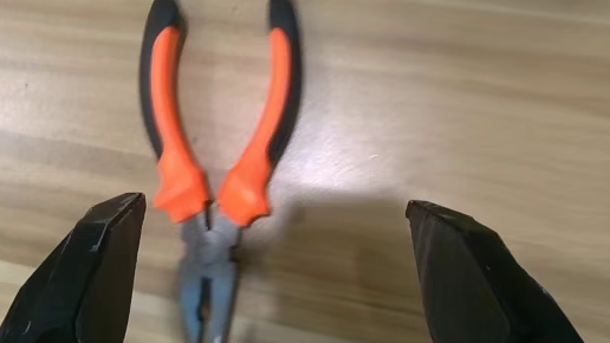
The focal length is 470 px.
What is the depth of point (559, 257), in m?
0.17
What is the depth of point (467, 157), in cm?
17.5
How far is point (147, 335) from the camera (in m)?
0.19
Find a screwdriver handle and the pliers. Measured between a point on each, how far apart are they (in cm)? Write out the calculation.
Screwdriver handle: pixel (241, 199), depth ≈ 18.1 cm
Pliers: pixel (207, 271), depth ≈ 18.8 cm
Offset in the image plane ≈ 3.2 cm
Depth offset = 18.8 - 18.1 = 0.7 cm
Straight-line distance = √(offset in the image plane² + depth offset²) = √(3.2² + 0.7²) = 3.3 cm
